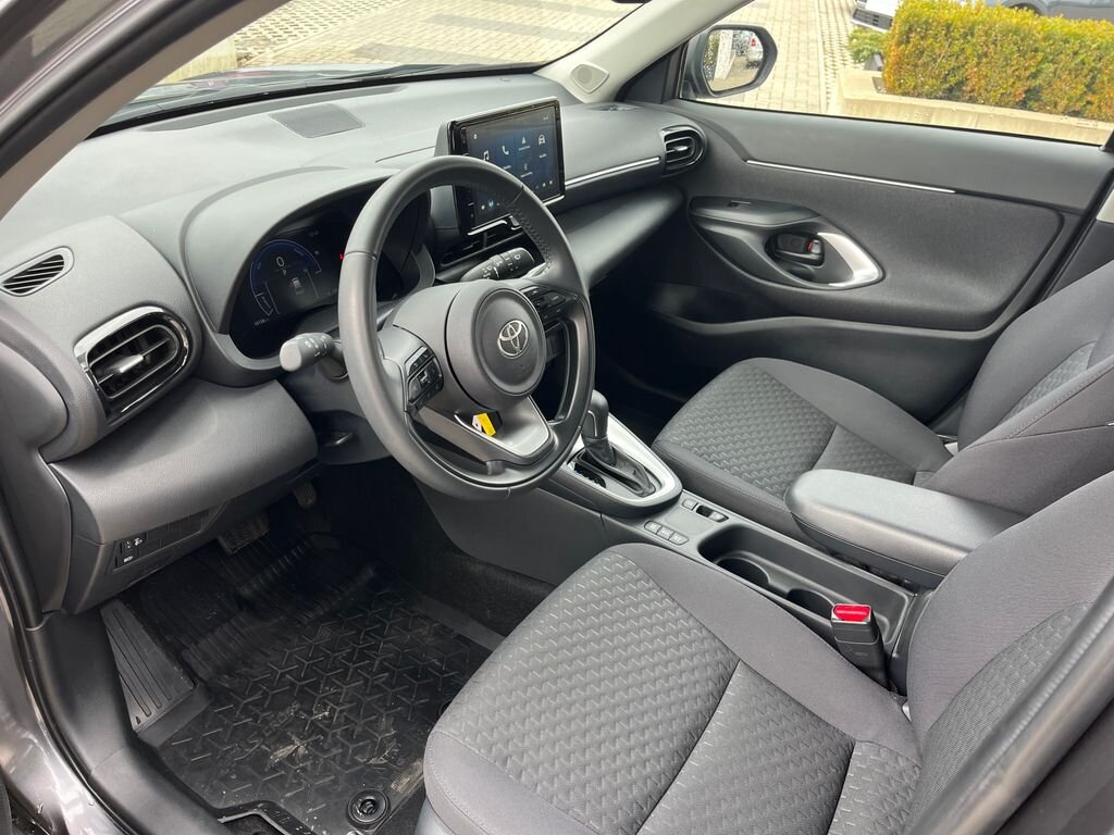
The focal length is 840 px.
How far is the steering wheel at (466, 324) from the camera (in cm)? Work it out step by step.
Edge pixels: (466, 157), (466, 499)
Real size ~ 37.3 cm
Size in pixels = 499 - 157 = 342 px
Distance from the camera = focal length * real size / size in pixels = 840 * 37.3 / 342 = 91.6 cm
